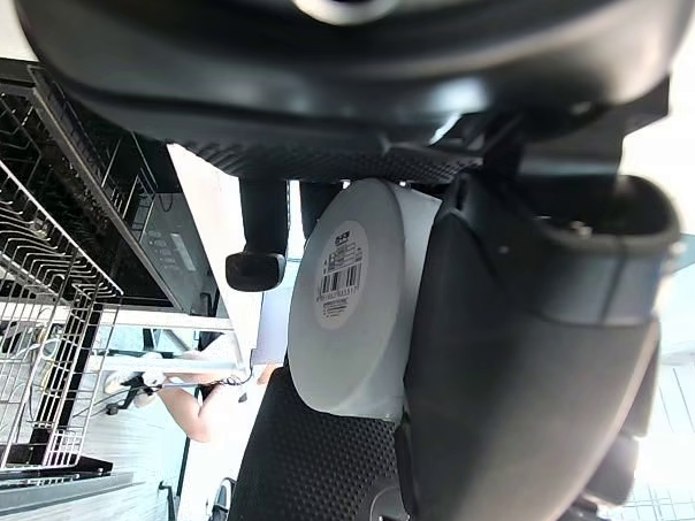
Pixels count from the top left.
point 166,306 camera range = 74.9 centimetres
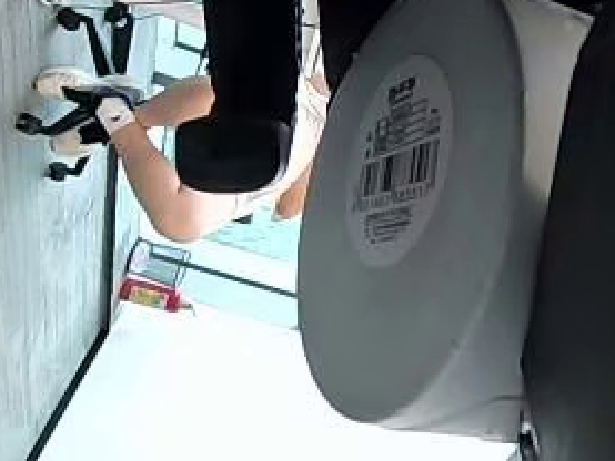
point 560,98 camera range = 6.7 centimetres
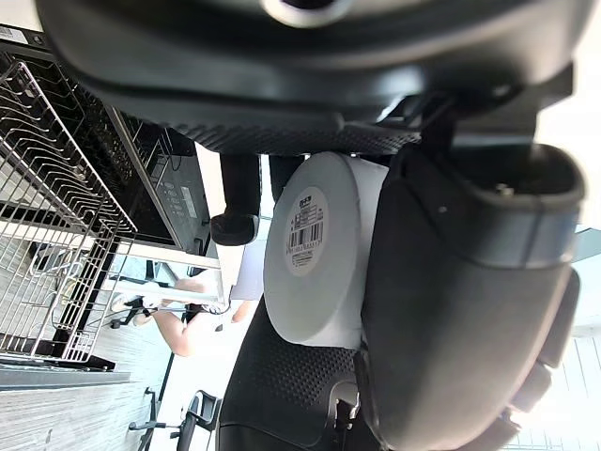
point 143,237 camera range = 74.4 centimetres
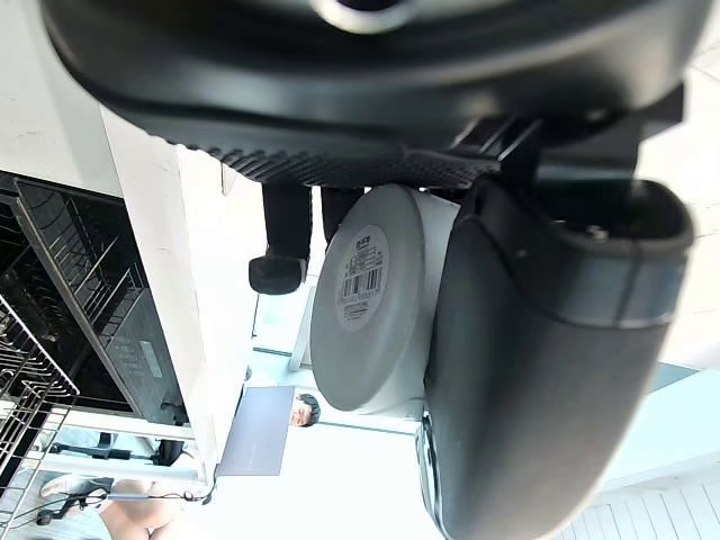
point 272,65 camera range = 4.2 centimetres
